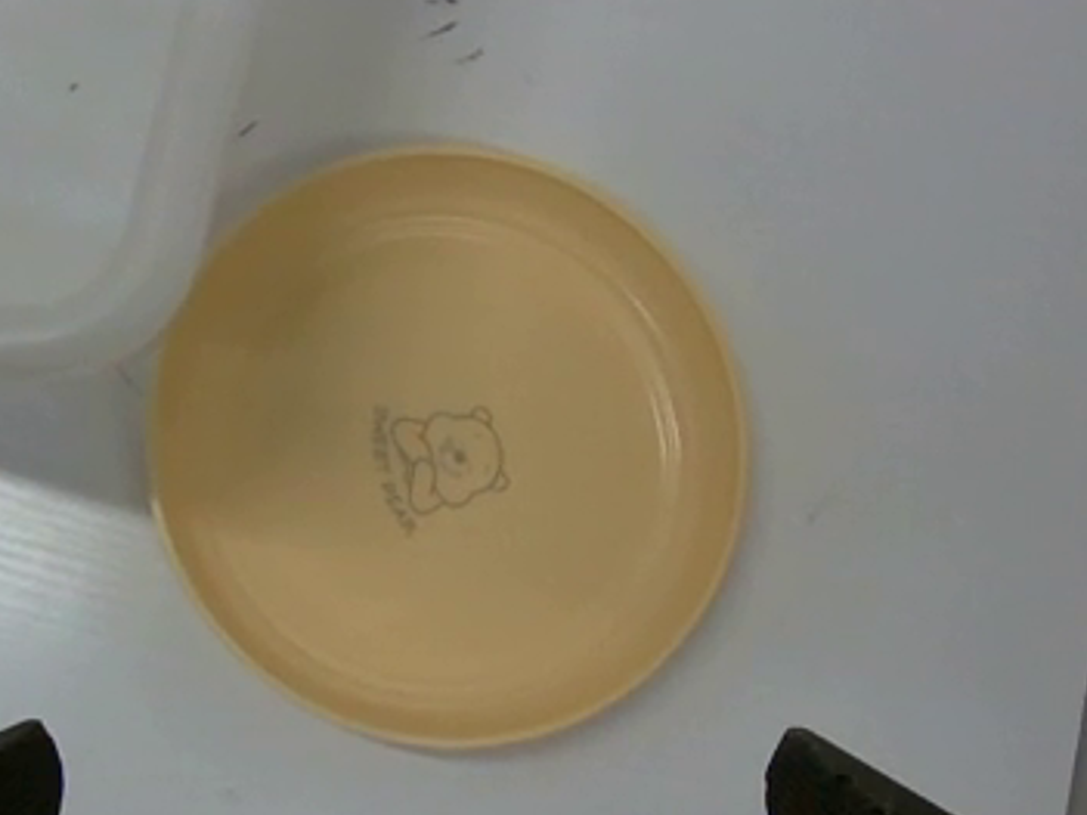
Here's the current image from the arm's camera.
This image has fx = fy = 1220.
Wider than 12 centimeters? I mean the round tan-yellow plate. Answer yes or no.
Answer:
Yes.
